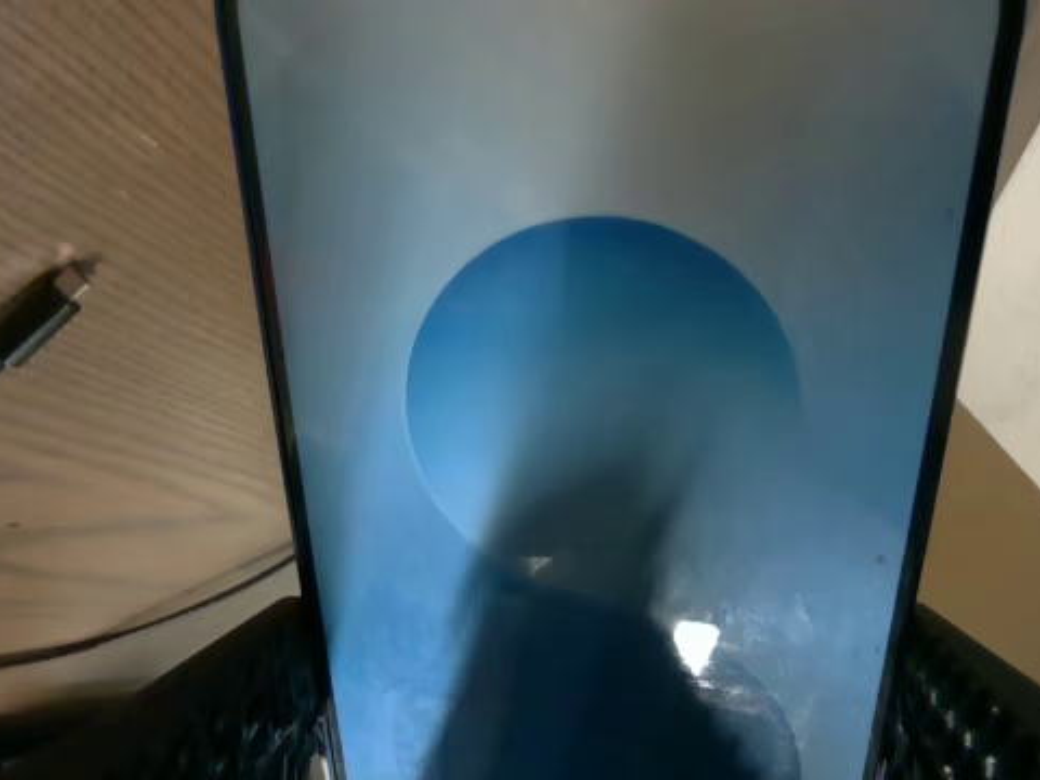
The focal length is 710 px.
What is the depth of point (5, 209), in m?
0.17
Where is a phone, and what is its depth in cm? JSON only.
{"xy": [616, 209], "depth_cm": 6.9}
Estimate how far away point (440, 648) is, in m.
0.09
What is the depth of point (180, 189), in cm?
18.6
